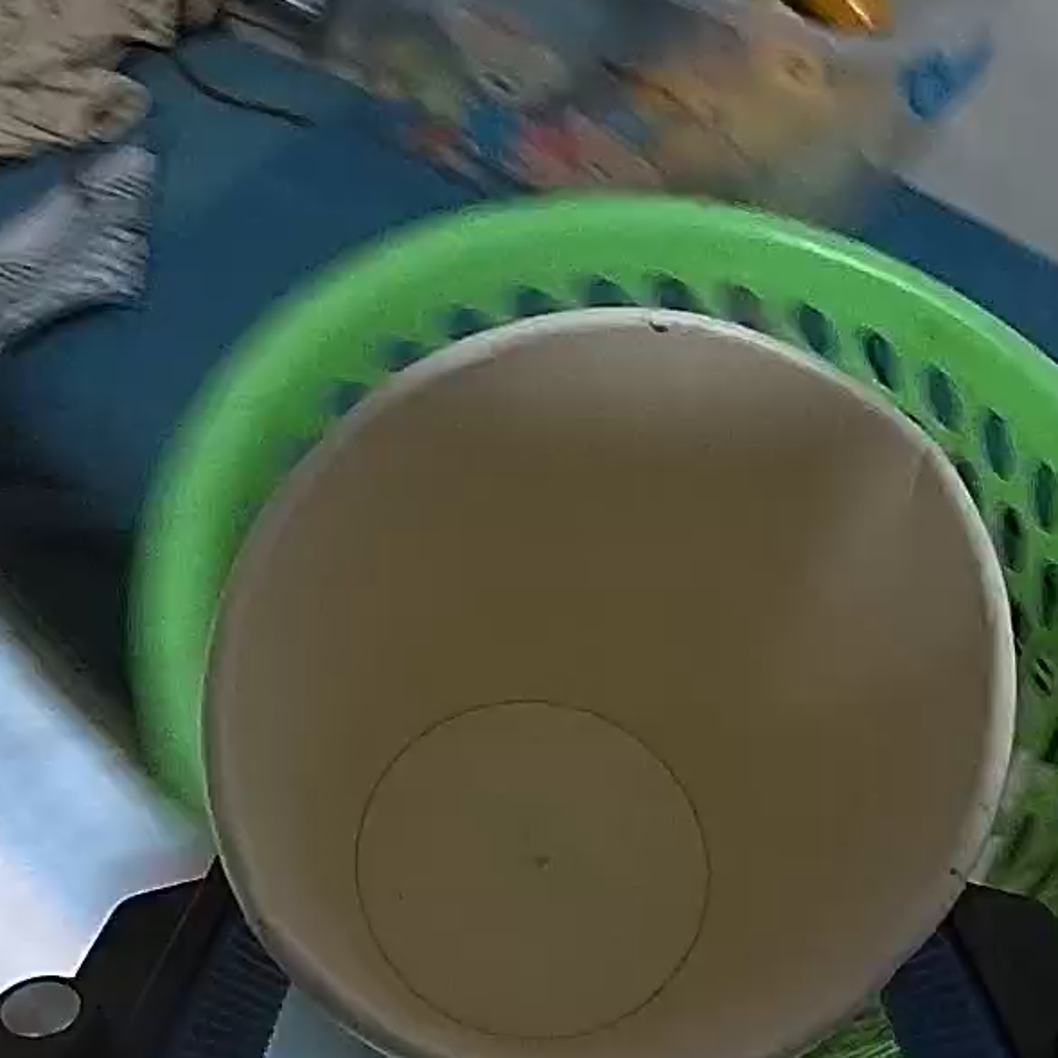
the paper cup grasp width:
6.4 cm
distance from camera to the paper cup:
11.8 cm
